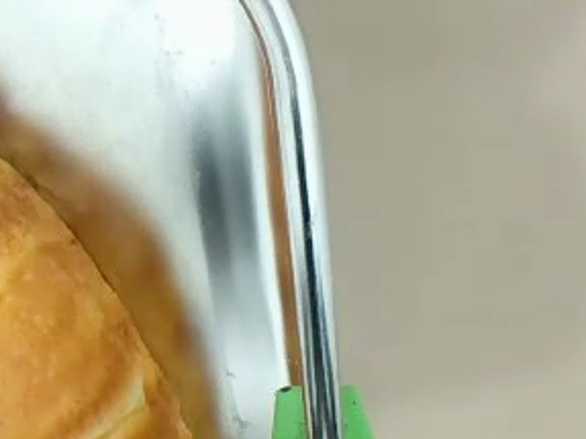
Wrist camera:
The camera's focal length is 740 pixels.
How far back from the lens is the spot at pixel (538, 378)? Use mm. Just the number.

352

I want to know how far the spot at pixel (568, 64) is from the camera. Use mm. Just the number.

287

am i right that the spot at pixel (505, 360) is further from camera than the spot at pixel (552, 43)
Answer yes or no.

Yes.

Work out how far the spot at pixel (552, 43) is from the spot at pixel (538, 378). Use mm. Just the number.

166

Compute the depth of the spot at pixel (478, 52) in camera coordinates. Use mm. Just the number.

289

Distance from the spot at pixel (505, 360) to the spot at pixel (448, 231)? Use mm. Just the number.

77

